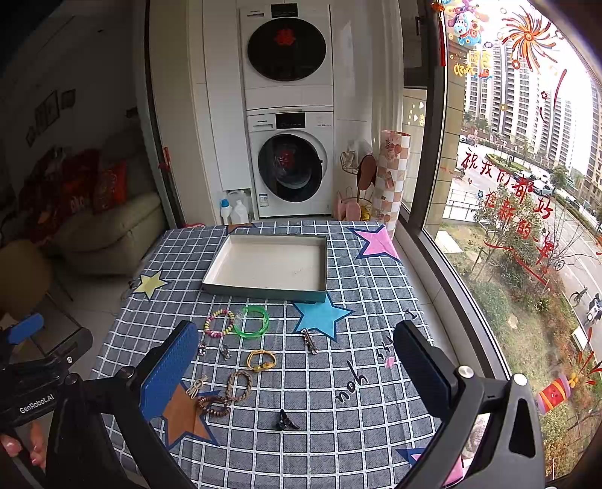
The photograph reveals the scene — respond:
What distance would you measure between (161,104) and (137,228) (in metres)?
0.773

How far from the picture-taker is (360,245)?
2.133ft

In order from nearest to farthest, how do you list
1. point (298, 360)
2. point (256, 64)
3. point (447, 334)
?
point (298, 360)
point (447, 334)
point (256, 64)

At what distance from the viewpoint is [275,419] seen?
307 mm

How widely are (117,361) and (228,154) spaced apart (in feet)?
4.958

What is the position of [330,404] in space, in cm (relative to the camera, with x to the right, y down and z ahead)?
(6.0, 24.4, 32.3)

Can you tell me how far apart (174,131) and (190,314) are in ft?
3.841

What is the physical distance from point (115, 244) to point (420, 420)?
156.6cm

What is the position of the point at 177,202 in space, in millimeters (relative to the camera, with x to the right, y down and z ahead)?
(-763, -355, 1343)

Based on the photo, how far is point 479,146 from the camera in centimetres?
69.6

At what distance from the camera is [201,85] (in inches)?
43.10

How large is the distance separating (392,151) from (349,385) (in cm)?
111.6

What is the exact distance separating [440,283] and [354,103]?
4.179 ft

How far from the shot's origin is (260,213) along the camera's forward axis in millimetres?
1818

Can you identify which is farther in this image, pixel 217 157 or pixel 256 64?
pixel 217 157

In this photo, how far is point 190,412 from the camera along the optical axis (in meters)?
0.305

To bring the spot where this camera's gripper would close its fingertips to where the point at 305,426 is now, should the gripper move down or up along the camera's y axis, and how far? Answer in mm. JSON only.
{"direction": "down", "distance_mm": 232}

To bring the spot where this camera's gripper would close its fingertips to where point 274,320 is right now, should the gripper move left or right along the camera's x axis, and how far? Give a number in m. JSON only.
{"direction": "left", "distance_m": 0.043}

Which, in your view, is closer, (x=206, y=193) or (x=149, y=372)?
(x=149, y=372)

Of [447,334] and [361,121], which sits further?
[361,121]

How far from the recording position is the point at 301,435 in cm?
28.4

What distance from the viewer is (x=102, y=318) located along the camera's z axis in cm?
108.6

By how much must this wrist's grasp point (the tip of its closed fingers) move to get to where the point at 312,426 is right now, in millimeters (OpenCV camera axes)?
(28, 233, 165)

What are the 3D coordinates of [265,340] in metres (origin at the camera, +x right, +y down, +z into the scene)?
(-0.058, 0.163, 0.430)

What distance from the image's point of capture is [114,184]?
1.314 metres

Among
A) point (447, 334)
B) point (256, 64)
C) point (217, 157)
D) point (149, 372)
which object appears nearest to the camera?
point (149, 372)

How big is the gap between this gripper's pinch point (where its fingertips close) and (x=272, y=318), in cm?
35.7
